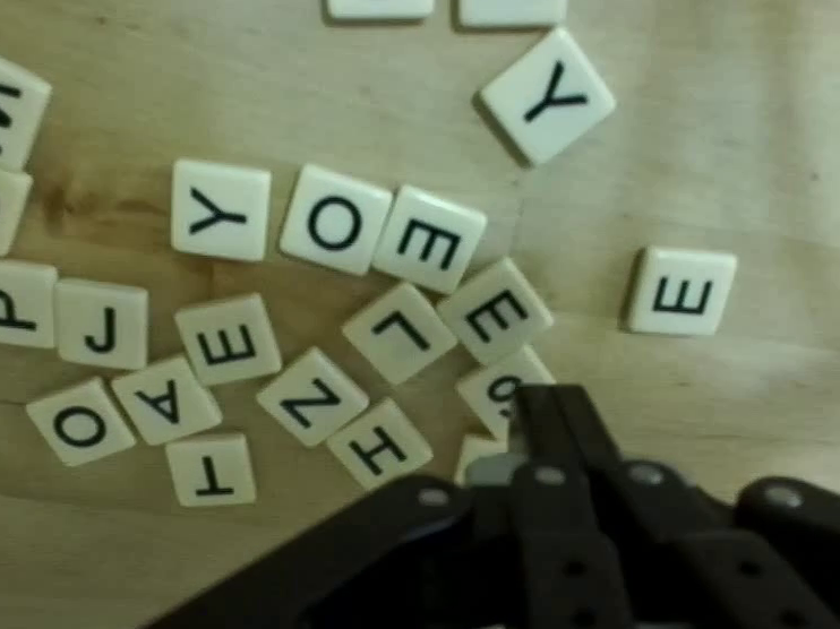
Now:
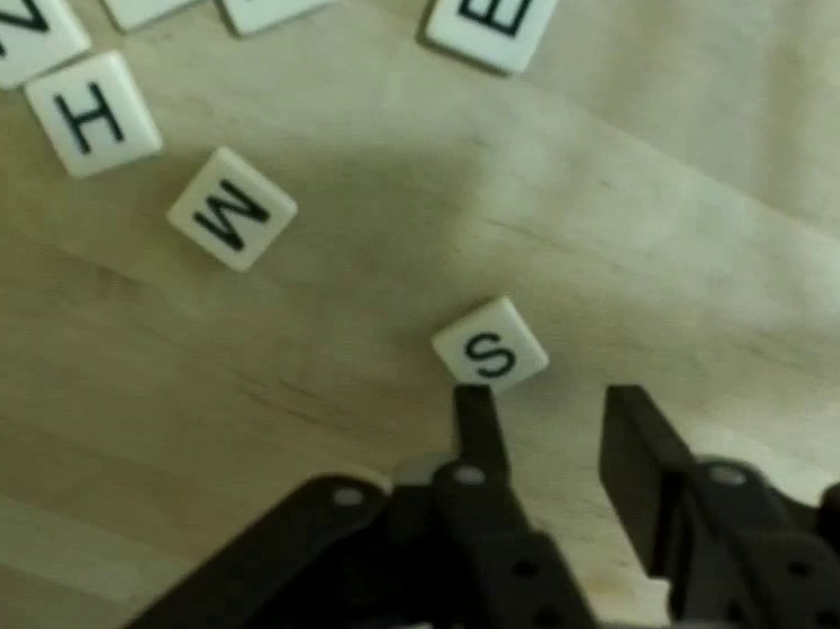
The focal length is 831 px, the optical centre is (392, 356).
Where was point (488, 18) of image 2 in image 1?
[678, 307]
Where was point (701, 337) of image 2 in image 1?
out of view
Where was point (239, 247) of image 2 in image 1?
hidden
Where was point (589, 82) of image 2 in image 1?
[768, 320]
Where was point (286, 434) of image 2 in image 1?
hidden
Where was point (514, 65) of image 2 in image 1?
[706, 331]
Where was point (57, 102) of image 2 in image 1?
[351, 445]
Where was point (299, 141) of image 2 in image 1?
hidden
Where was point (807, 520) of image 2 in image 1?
on the gripper
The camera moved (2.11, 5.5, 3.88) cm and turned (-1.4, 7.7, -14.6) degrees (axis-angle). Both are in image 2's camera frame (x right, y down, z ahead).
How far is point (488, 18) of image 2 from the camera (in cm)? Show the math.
In image 1: (678, 307)
Lens distortion: small
Corrected for the turn = (678, 307) rotated by (1.4, -7.7, 14.6) degrees = (565, 346)
Parallax in y = 346 - 18 = 328 px
Pixels from centre = 346 - 356 = -10 px
Depth = (focal length * move down - pixels from centre * move ahead) / parallax = (831 * 5.5 - (-10) * 3.88) / 328 = (4570.5 - (-38.8)) / 328 = 4609.3 / 328 = 14.1 cm
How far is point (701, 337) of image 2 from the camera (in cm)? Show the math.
In image 1: out of view, so can't triangulate
Depth ~ 17.6 cm
